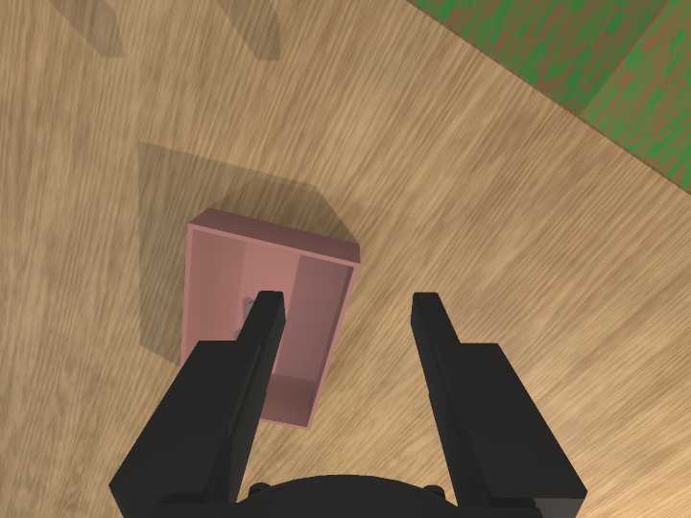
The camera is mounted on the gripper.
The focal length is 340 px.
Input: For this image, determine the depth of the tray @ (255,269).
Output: 25.1 centimeters
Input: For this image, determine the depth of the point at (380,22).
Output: 18.7 centimeters
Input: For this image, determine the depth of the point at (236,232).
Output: 21.0 centimeters
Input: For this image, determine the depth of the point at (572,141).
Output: 21.1 centimeters
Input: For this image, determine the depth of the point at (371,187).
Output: 22.6 centimeters
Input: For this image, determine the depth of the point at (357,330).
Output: 27.6 centimeters
